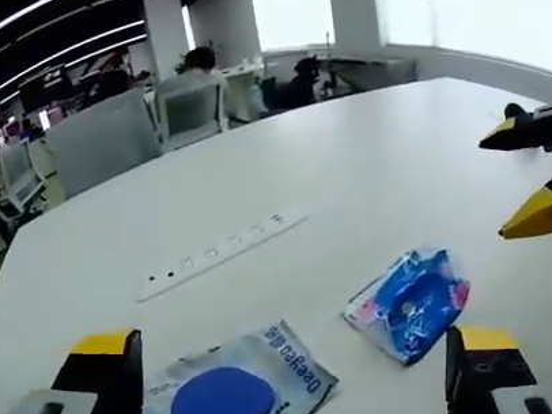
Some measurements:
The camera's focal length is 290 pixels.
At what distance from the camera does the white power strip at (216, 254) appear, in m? 0.44 m
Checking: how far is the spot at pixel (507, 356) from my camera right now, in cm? 6 cm
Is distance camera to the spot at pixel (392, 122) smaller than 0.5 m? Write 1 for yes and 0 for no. 0
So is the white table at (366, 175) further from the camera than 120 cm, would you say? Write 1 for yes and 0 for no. 0
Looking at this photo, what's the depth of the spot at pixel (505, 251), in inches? 13 in
